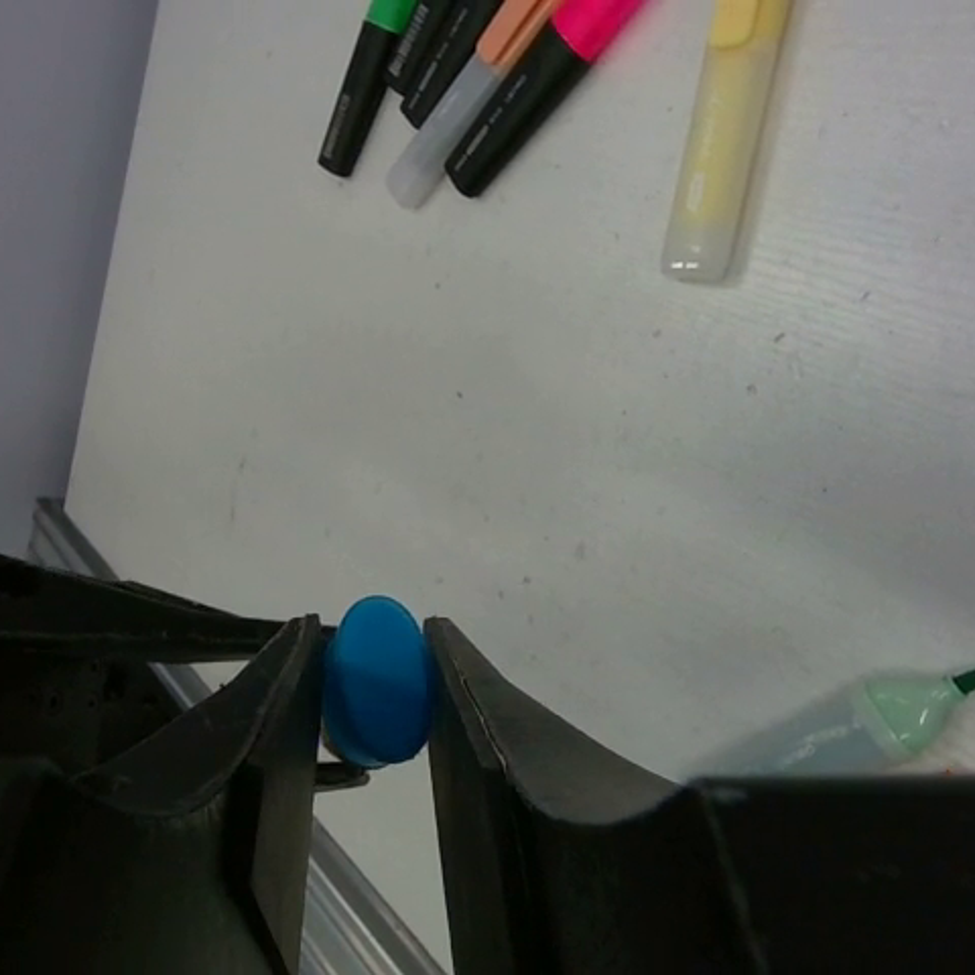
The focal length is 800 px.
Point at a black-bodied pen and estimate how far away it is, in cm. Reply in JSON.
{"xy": [364, 90], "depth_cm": 40.2}
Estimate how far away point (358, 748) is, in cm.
12.1
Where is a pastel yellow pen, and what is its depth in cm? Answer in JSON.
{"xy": [716, 122], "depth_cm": 26.4}
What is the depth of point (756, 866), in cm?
3.1
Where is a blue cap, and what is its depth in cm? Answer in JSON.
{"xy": [376, 705], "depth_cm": 12.1}
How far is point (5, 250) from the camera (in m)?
0.648
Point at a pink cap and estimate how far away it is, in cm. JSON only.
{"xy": [594, 31], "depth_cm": 30.1}
